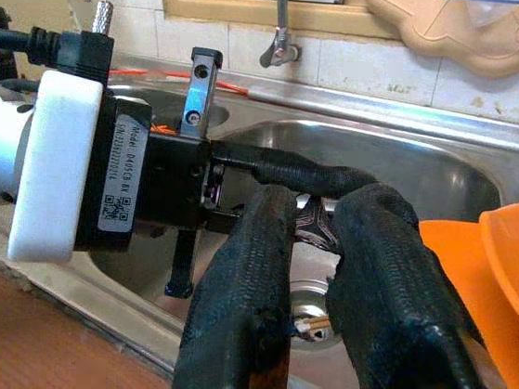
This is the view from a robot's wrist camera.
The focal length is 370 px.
What's the distance from my viewpoint to the white sticker at pixel (130, 137) (mm)? Around 129 millimeters
Can you estimate how wide the white sticker at pixel (130, 137) actually is (mm)? Around 11 millimeters
Let me know the length of the white sticker at pixel (130, 137). I need it in mm. Around 40 millimeters
